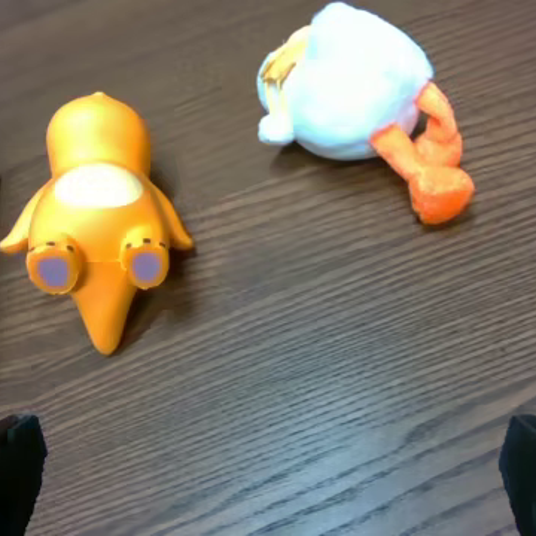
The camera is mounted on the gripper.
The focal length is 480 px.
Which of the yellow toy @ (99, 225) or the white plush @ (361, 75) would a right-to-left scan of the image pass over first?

the white plush

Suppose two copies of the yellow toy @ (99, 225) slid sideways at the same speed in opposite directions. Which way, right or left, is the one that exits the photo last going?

right

